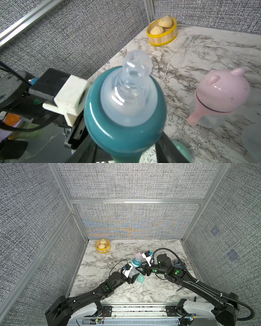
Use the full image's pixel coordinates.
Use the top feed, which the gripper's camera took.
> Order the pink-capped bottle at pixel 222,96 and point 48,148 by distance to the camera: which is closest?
pink-capped bottle at pixel 222,96
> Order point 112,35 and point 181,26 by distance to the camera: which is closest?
point 181,26
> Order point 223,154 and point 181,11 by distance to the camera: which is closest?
point 223,154
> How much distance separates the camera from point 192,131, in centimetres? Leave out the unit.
27.5
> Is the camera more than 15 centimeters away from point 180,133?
yes
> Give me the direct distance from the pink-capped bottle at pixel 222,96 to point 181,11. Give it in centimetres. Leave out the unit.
57.0
